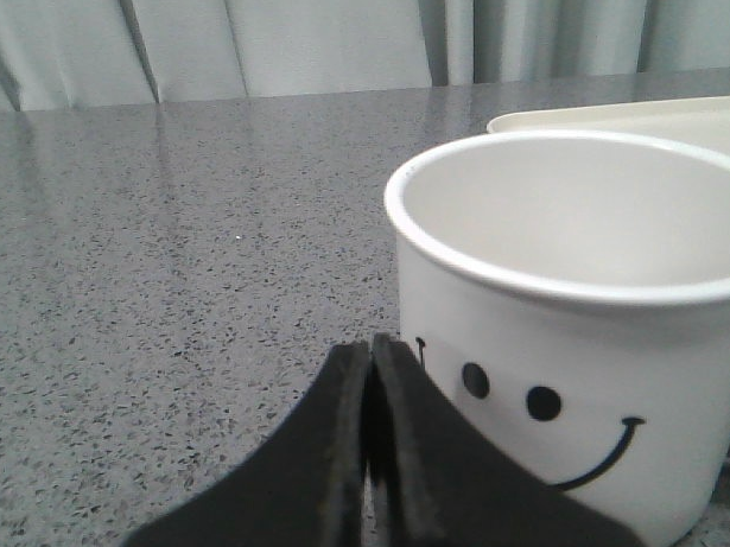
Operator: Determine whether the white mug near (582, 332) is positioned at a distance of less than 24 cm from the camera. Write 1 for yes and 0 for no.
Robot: 1
